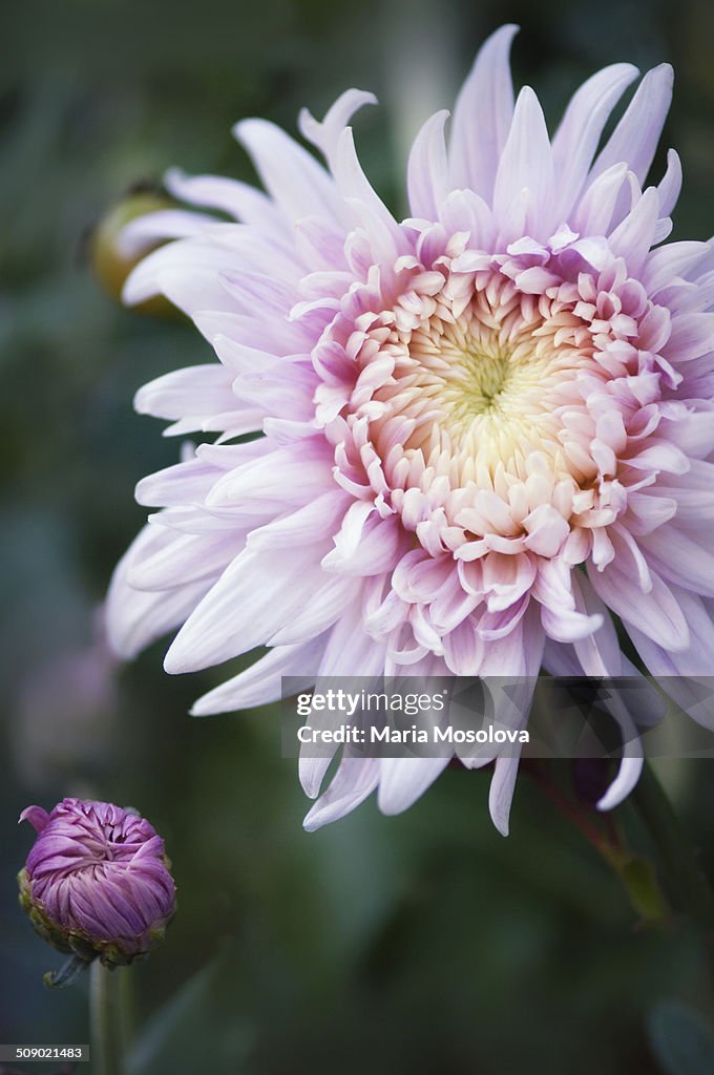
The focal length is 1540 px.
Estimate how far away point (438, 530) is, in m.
0.176
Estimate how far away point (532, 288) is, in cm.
17.7
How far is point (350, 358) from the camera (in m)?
0.181
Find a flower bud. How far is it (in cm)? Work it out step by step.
Position in the image: (97, 881)
Endpoints: (41, 807), (142, 953)
Apparent size = sqrt((142 - 41)^2 + (953 - 807)^2) = 178 px
Real size: about 2.1 cm
Distance = focal length * real size / apparent size = 1540 * 2.1 / 178 = 18.2 cm
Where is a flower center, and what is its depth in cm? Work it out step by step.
Position in the image: (484, 384)
Endpoints: (374, 427), (589, 341)
Apparent size = sqrt((589 - 374)^2 + (427 - 341)^2) = 232 px
Real size: about 2.8 cm
Distance = focal length * real size / apparent size = 1540 * 2.8 / 232 = 18.6 cm
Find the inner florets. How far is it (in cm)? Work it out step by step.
Position in the image: (497, 401)
Endpoints: (319, 404), (662, 398)
Apparent size = sqrt((662 - 319)^2 + (404 - 398)^2) = 343 px
Real size: about 4.0 cm
Distance = focal length * real size / apparent size = 1540 * 4.0 / 343 = 18.0 cm
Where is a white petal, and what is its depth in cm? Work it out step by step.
Position in the image: (482, 117)
Endpoints: (469, 187), (503, 26)
Apparent size = sqrt((503 - 469)^2 + (187 - 26)^2) = 165 px
Real size: about 2.0 cm
Distance = focal length * real size / apparent size = 1540 * 2.0 / 165 = 18.7 cm
